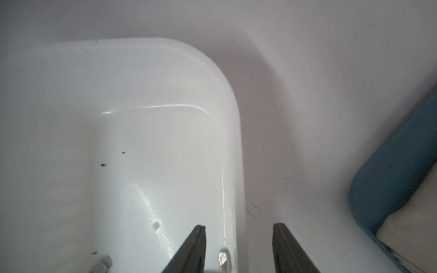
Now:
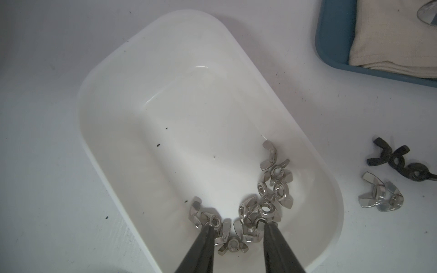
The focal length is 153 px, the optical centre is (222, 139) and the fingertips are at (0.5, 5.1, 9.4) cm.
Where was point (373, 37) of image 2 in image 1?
[427, 228]
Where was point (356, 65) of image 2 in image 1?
[385, 244]
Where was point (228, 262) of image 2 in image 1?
out of view
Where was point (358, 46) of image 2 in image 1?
[403, 222]
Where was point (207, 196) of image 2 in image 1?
[120, 264]
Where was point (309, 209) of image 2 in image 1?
out of view
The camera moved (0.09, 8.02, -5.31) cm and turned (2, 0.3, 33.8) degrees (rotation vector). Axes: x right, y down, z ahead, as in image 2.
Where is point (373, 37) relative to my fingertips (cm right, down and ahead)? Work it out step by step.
Match in image 1: (427, 228)
Lens distortion: small, but non-square pixels can throw off triangulation
Depth ≈ 17.6 cm
Right of the camera ≈ 17.4 cm
Down from the camera ≈ -11.0 cm
From the fingertips = (right, down, depth) - fingertips = (17.4, -11.0, 17.6) - (0.5, 5.1, 9.4) = (16.9, -16.1, 8.2) cm
Between the fingers? no
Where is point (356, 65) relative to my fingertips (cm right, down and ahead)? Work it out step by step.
Match in image 1: (385, 244)
Lens distortion: small, but non-square pixels can throw off triangulation
Depth ≈ 18.2 cm
Right of the camera ≈ 16.0 cm
Down from the camera ≈ -8.3 cm
From the fingertips = (right, down, depth) - fingertips = (16.0, -8.3, 18.2) - (0.5, 5.1, 9.4) = (15.5, -13.4, 8.8) cm
Between the fingers? no
